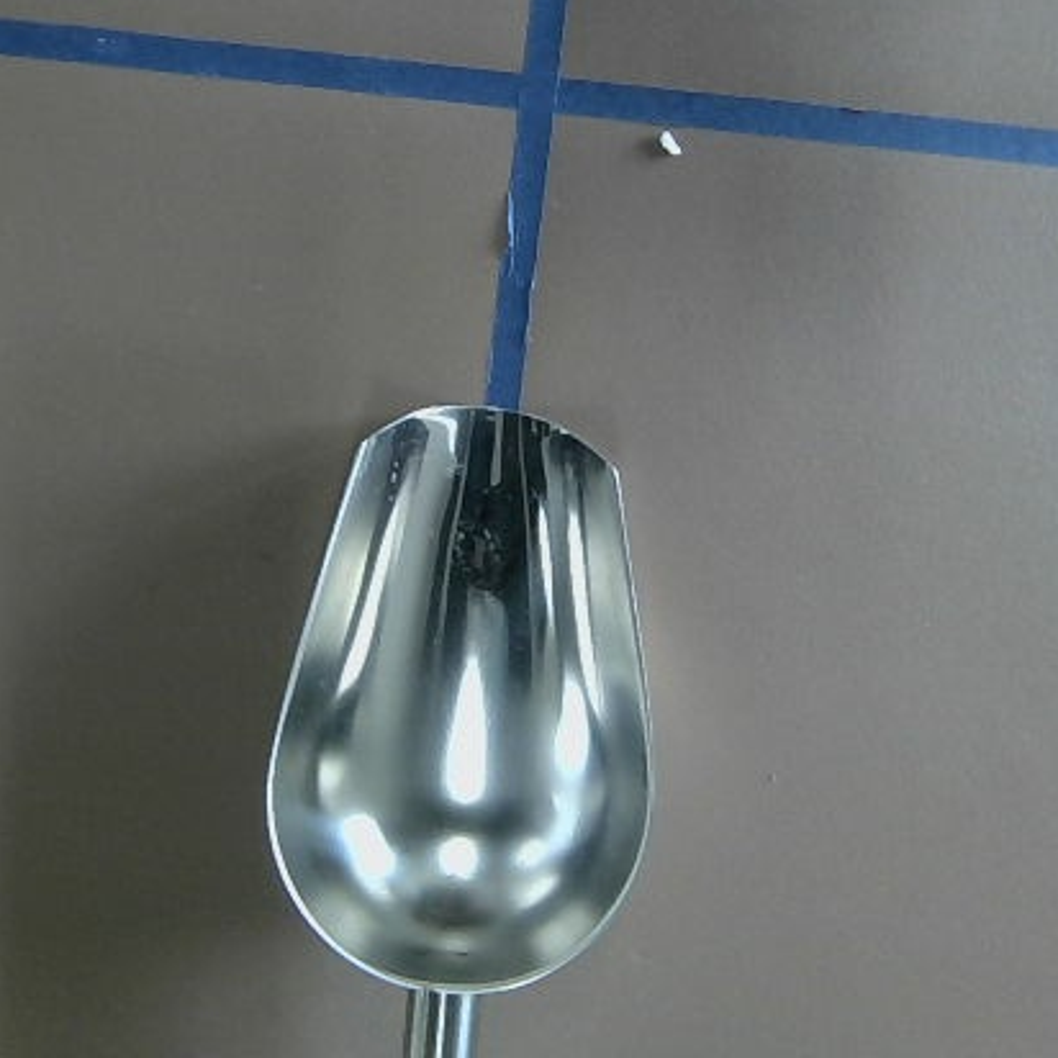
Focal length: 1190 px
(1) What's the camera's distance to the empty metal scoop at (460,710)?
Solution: 310mm.
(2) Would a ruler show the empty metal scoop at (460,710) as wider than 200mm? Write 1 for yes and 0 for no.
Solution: 0
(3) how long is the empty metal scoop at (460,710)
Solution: 151mm.
